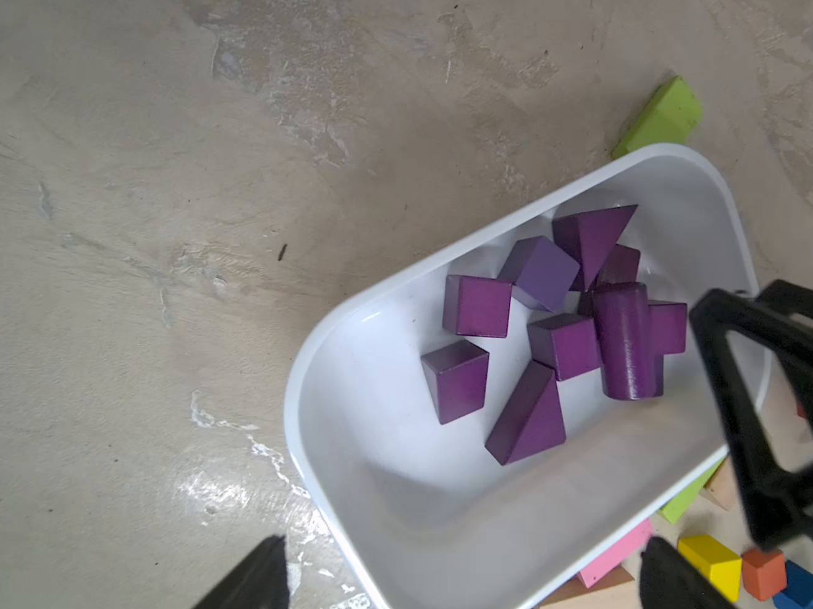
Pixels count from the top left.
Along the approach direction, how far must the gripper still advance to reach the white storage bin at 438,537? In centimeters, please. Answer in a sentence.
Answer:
The axial distance from the jaws to the white storage bin at 438,537 is 10.1 cm.
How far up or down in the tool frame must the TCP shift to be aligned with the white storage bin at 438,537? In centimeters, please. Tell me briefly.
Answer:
Shift 12.8 cm down.
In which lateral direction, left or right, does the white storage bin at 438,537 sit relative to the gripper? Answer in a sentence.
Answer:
Compared with the jaws, the white storage bin at 438,537 is off to the left.
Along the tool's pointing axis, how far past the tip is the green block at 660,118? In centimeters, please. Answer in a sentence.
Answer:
Looking down the gripper's axis, the fingertips are behind the green block at 660,118 by 21.9 cm.
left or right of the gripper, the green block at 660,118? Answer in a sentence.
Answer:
To reach the green block at 660,118, the hand has to go right.
